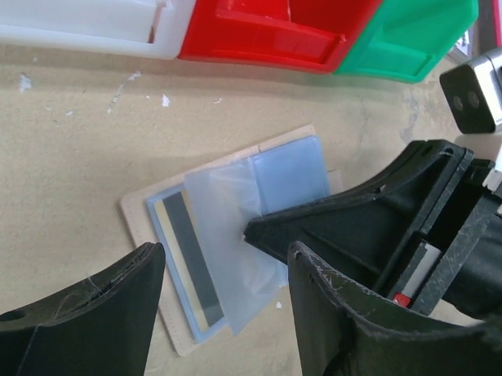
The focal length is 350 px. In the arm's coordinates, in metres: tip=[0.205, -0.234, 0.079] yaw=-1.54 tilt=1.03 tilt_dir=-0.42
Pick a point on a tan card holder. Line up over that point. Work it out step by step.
Tan card holder: pixel (152, 205)
Going straight down, the gripper lands at: (159, 238)
Error right in the picture ≈ -0.004 m
Error up in the picture ≈ 0.019 m
Picture right, in the arm's axes = (cos(yaw), sin(yaw)) = (cos(-1.54), sin(-1.54)) = (0.031, -1.000)
Picture up, in the arm's axes = (-sin(yaw), cos(yaw)) = (1.000, 0.031)
Move = error right × picture right + error up × picture up = -0.004 × (0.031, -1.000) + 0.019 × (1.000, 0.031) = (0.019, 0.005) m
Target = tip + move = (0.205, -0.234) + (0.019, 0.005) = (0.224, -0.229) m
Distance to move = √(0.019² + 0.005²) = 0.01965 m
Lined up before moving (within 0.02 m)? 0.01965 < 0.02, so yes
